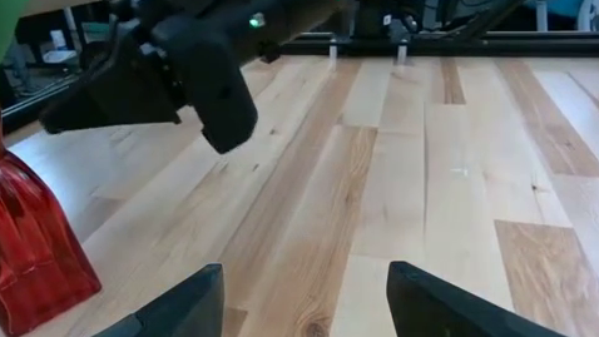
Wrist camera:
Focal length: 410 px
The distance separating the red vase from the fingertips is 6.2 inches.
